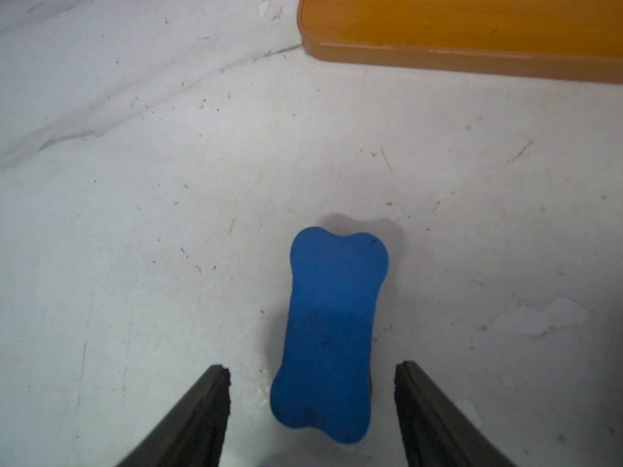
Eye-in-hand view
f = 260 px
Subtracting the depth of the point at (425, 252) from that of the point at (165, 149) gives 3.5 centimetres.
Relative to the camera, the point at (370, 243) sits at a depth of 10.9 centimetres.
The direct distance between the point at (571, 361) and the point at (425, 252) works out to 6.3 centimetres.
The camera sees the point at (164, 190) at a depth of 14.8 centimetres.
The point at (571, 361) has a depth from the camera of 10.1 centimetres.
